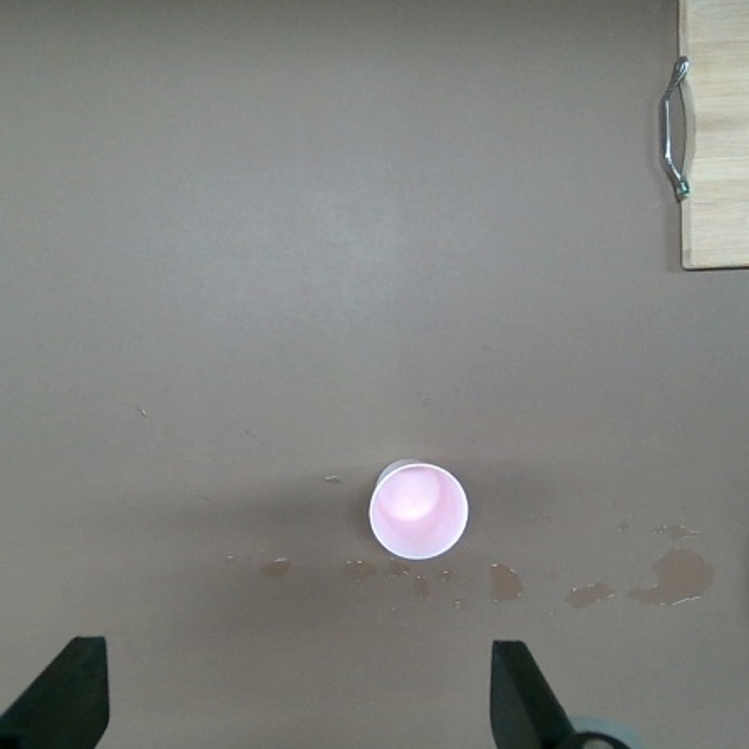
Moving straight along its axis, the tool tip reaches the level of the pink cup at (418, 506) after 0.413 metres.
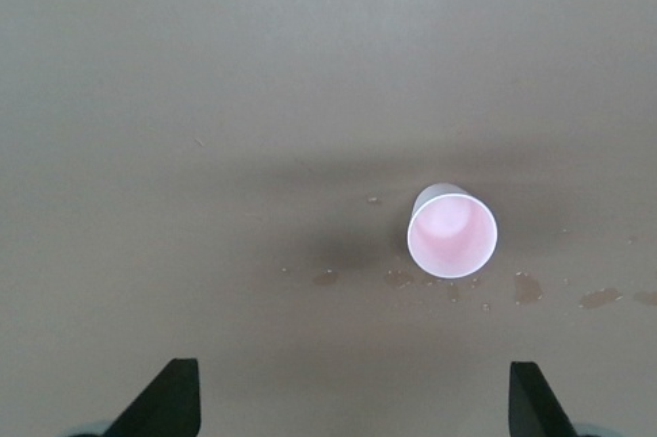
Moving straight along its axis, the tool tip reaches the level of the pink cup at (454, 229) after 0.362 metres.
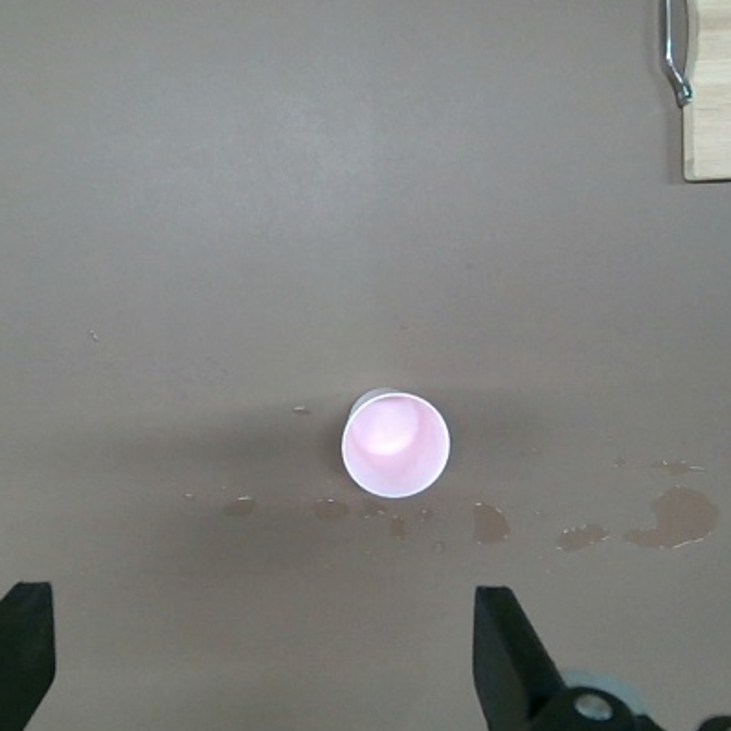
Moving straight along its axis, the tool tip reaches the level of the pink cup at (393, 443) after 0.414 metres.
